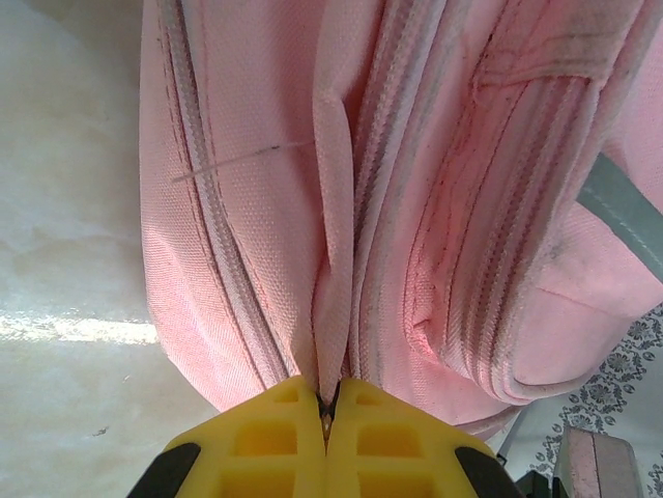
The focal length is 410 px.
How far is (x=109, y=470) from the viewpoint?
0.205 metres

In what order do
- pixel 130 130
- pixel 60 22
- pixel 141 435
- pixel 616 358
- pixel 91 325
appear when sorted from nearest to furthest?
pixel 60 22 < pixel 130 130 < pixel 91 325 < pixel 141 435 < pixel 616 358

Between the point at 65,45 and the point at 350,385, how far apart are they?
13.7 cm

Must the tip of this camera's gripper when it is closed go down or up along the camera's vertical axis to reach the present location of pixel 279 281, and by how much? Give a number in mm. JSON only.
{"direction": "up", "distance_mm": 28}

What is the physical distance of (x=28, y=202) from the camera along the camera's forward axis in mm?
140

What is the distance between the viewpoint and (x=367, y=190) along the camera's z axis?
0.080 meters

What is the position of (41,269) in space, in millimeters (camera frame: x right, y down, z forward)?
(-105, 6, 151)

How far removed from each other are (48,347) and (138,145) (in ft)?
0.292

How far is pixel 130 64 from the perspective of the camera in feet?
0.467

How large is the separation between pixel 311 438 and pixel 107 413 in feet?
0.548

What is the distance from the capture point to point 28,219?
0.465ft

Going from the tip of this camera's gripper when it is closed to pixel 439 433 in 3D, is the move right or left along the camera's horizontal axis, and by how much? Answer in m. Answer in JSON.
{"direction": "right", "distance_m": 0.019}

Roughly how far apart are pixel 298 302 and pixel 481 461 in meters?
0.041

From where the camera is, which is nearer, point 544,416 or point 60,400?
point 60,400

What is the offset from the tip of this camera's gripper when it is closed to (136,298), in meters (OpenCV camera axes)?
(-0.084, -0.014, 0.085)

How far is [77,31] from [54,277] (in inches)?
3.44

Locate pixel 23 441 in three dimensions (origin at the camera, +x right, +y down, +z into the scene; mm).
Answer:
(-128, 80, 172)

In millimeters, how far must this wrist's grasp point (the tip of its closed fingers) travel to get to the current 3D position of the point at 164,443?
169

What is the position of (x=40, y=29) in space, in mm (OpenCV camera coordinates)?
(-88, -69, 125)

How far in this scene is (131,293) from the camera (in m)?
0.176

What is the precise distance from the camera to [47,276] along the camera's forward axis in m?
0.152

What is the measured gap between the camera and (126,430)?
202 mm

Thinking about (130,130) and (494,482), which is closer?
(494,482)

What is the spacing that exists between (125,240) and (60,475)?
120 mm

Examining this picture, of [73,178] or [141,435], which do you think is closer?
[73,178]

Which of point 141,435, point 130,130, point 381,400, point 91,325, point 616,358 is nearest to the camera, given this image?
point 381,400

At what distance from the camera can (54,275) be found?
0.154m
